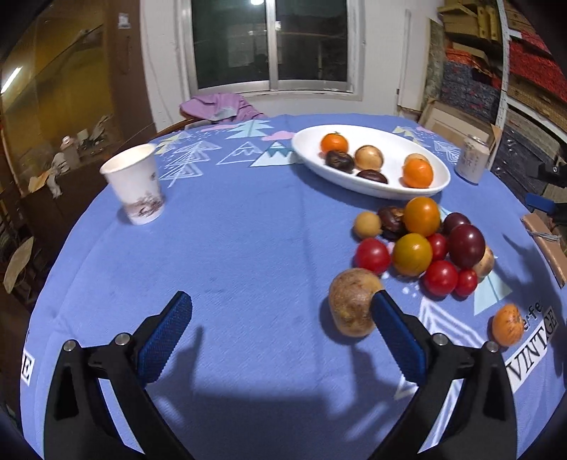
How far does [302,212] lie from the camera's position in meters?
0.238

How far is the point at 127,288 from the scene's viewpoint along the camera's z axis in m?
0.164

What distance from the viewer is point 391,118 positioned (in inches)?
22.17

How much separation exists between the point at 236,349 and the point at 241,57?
5.098 feet

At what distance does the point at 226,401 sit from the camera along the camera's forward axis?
10.4cm

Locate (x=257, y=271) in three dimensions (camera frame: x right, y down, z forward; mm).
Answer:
(-19, 32, 182)

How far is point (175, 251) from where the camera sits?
0.656 feet

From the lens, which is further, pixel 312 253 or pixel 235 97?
pixel 235 97

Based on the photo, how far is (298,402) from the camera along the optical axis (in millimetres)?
104

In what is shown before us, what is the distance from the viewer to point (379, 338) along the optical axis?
0.133m

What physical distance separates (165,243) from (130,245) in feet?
0.159

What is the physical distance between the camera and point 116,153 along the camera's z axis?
73.5 centimetres

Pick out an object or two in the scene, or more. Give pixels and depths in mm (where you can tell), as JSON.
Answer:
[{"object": "large brownish fruit", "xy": [353, 306], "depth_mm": 113}, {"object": "small orange fruit", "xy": [509, 324]}, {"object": "paper cup", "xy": [135, 188], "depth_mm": 202}]

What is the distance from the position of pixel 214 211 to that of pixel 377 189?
0.186 meters

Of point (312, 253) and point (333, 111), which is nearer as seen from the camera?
point (312, 253)

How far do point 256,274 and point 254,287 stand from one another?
14mm

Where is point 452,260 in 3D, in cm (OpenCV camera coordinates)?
(15.4, 2.4, 14.9)

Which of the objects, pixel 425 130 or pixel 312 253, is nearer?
pixel 312 253
